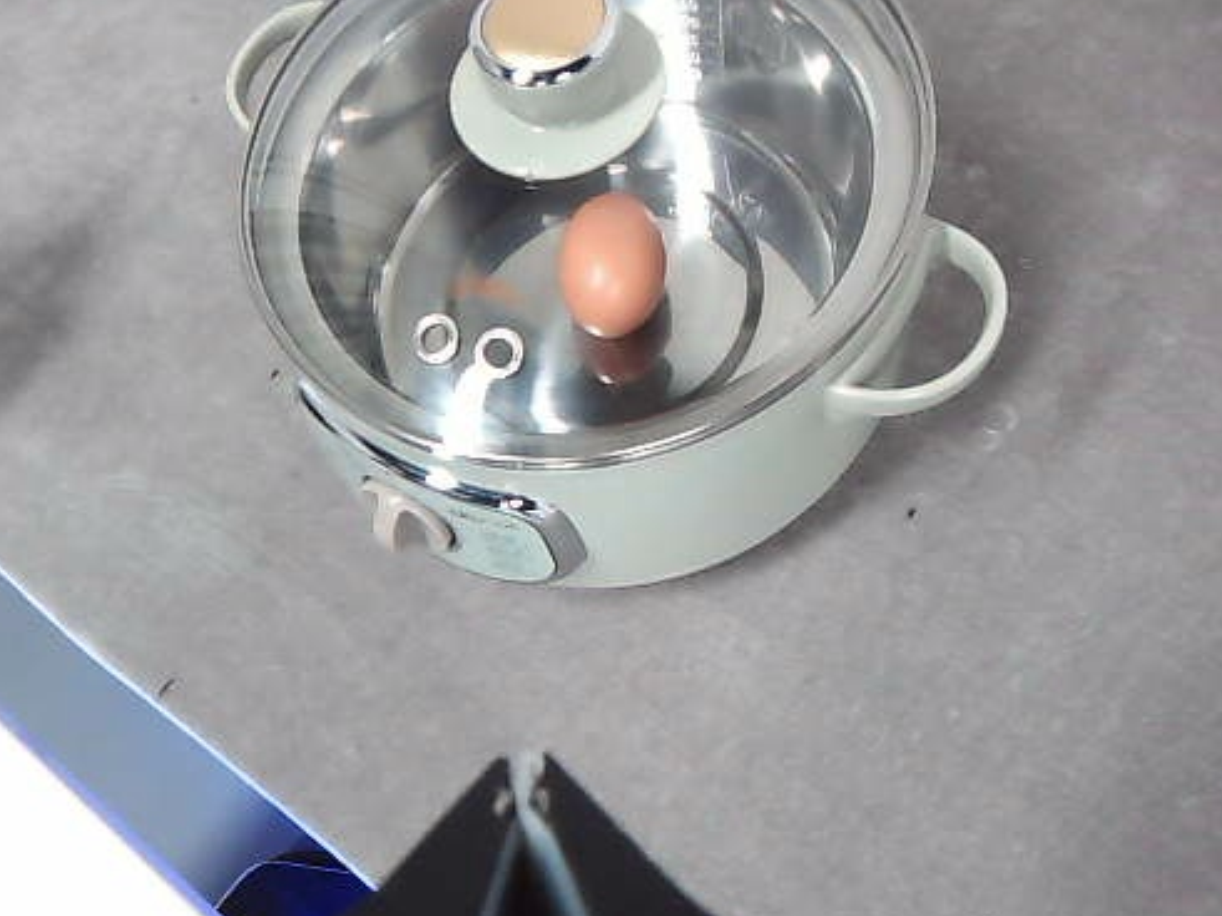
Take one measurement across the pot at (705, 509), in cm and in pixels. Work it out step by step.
Physical size ≈ 25.5 cm
Edges: (250, 282), (1006, 282)
Apparent size = 1006 − 250 = 756 px
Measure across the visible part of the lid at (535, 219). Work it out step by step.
Physical size ≈ 23.5 cm
Edges: (242, 219), (919, 219)
Apparent size = 919 − 242 = 677 px
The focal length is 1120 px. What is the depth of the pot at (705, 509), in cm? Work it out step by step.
Distance from the camera = focal length × physical size / apparent size = 1120 × 25.5 / 756 = 37.8 cm
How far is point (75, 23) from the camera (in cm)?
64.9
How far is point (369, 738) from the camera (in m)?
0.475
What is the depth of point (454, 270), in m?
0.507
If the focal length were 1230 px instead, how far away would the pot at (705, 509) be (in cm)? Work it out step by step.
Distance from the camera = focal length × physical size / apparent size = 1230 × 25.5 / 756 = 41.5 cm
